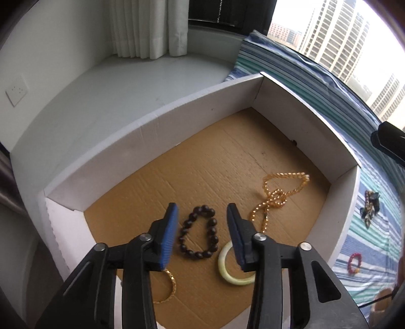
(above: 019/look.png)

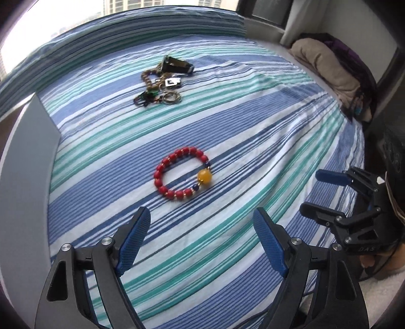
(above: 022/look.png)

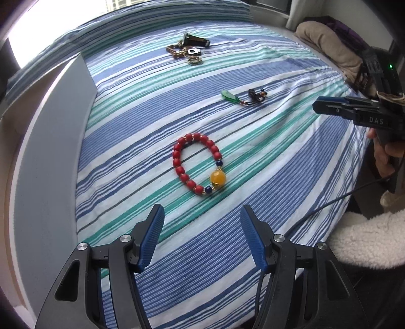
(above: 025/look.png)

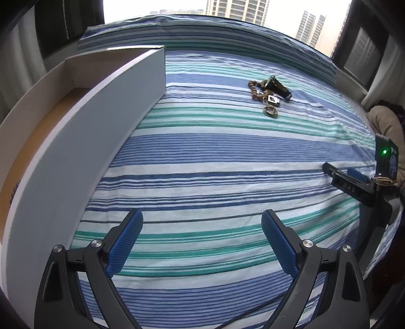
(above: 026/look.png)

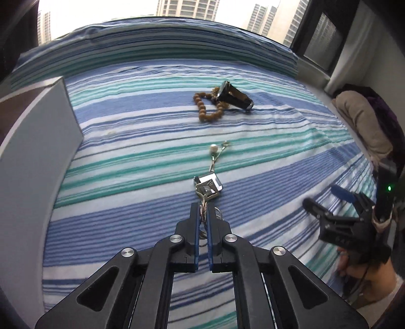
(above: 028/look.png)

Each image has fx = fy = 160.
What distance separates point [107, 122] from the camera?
199 mm.
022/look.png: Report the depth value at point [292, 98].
328 mm.
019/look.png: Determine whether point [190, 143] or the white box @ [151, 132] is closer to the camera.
The white box @ [151, 132].
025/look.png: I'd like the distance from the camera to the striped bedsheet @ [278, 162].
186 mm.
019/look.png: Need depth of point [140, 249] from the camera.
67 mm.
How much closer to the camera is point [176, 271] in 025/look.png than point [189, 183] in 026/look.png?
58 mm.
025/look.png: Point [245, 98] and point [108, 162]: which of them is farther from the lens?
Point [245, 98].
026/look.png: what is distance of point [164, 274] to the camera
132 mm.
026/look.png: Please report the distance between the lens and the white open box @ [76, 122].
107 mm.
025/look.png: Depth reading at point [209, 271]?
132 mm.
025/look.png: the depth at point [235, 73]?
267 mm.
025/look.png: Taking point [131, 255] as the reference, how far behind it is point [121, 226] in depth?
80 mm.
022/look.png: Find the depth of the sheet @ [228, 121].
244 mm.
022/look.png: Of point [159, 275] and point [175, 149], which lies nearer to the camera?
Point [159, 275].
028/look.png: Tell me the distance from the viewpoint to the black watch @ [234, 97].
261 mm.
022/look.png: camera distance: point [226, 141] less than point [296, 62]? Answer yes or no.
Yes.
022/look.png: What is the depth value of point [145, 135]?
209 mm.
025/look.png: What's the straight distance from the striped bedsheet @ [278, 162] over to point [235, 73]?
200 mm.
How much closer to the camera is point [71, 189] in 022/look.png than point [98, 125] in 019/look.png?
158 mm.
